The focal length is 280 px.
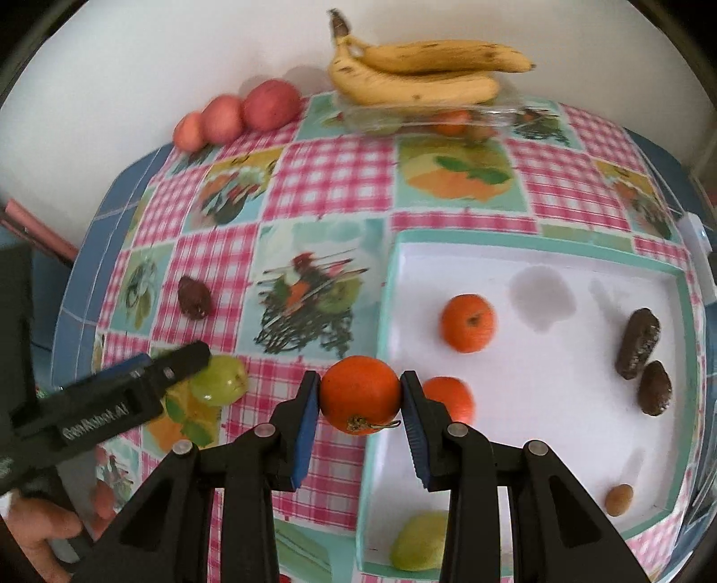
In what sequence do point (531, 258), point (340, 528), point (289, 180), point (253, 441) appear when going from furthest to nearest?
point (289, 180) → point (531, 258) → point (340, 528) → point (253, 441)

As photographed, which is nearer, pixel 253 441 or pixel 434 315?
pixel 253 441

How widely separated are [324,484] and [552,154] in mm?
380

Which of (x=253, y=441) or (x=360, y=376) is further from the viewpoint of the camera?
(x=360, y=376)

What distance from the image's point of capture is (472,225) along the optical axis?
194 mm

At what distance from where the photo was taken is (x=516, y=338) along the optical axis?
16.5cm

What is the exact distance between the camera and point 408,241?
18.5 centimetres

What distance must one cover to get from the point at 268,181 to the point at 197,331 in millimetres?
169

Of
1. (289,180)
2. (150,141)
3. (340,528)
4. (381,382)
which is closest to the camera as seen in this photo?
(381,382)

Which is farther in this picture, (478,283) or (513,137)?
(513,137)

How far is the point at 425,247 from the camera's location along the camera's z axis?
0.19m

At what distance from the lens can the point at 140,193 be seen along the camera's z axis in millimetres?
350

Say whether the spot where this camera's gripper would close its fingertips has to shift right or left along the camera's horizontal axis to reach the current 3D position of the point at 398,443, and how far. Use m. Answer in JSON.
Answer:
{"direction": "right", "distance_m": 0.025}

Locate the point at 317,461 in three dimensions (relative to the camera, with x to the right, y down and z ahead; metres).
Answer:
(-0.028, 0.108, 0.171)

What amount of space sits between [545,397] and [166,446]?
32.6 cm

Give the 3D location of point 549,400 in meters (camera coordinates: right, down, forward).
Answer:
(0.131, 0.063, 0.147)

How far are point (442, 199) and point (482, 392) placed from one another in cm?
15.2

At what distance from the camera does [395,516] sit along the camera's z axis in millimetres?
146

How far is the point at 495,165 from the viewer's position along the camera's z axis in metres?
0.21

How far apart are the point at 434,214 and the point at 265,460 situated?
20.1 centimetres

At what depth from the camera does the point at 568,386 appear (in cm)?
14.6

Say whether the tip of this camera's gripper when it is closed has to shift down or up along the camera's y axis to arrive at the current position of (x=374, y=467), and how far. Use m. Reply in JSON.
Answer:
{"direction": "down", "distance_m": 0.063}

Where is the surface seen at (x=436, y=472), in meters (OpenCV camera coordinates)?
(0.022, 0.046, 0.065)

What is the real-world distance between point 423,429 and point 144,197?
50.8 centimetres

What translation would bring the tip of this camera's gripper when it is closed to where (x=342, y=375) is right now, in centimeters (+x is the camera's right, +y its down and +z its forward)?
(-0.7, -1.0, -2.3)

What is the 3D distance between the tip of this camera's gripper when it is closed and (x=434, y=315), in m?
0.08

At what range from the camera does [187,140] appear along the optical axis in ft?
1.00
